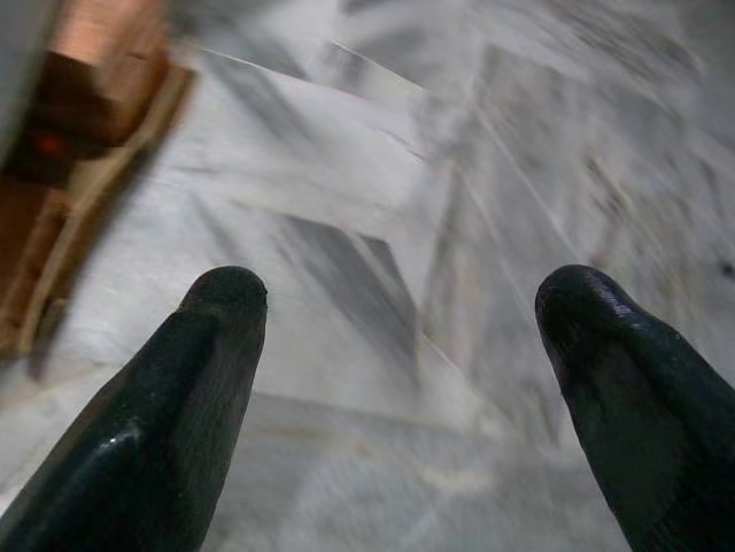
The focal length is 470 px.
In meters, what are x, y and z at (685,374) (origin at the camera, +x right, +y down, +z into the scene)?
(0.043, 0.014, 0.064)

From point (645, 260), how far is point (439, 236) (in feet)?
1.636

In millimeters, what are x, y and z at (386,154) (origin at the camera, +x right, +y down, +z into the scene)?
(40, -240, 955)

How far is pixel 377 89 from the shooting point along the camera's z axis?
39.93 inches

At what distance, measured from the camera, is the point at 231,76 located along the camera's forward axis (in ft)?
3.037

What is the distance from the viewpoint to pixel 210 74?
91.5 cm

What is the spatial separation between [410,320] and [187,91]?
59.7 centimetres

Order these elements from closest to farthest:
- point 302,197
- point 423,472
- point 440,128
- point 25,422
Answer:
1. point 25,422
2. point 423,472
3. point 302,197
4. point 440,128

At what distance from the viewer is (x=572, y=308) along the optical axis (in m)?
0.089

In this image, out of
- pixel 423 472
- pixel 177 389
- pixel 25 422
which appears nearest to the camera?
pixel 177 389

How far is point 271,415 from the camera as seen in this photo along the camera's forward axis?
0.725 metres

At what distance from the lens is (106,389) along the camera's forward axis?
6.6 centimetres

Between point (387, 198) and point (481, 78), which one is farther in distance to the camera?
point (481, 78)

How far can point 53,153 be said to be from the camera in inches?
31.05

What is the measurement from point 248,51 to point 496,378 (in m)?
0.809

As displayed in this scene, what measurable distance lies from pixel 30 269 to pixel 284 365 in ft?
1.243

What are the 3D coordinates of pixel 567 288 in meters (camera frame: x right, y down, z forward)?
(0.039, 0.003, 0.092)

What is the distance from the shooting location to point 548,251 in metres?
0.978

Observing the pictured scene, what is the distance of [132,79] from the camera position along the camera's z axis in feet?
2.449

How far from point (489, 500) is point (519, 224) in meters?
0.531

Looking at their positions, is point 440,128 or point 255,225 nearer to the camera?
point 255,225

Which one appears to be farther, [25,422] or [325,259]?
[325,259]

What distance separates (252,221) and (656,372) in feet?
2.666
